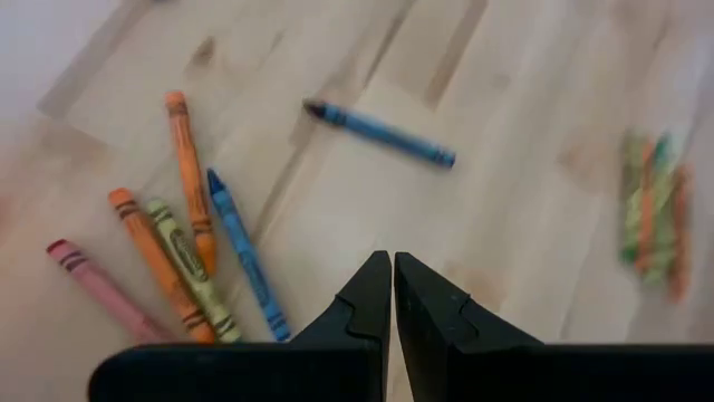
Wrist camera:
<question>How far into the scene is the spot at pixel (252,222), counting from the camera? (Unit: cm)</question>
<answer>Roughly 18 centimeters.</answer>
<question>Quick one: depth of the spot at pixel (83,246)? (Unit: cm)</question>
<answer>Roughly 17 centimeters.</answer>
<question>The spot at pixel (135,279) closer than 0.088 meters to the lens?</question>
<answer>Nope.</answer>
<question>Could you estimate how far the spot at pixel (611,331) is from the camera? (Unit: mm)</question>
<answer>Roughly 225 millimeters.</answer>
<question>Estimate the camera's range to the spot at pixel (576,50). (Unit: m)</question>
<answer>Roughly 0.25 meters.</answer>
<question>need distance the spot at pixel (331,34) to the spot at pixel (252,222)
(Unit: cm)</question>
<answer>Roughly 12 centimeters.</answer>
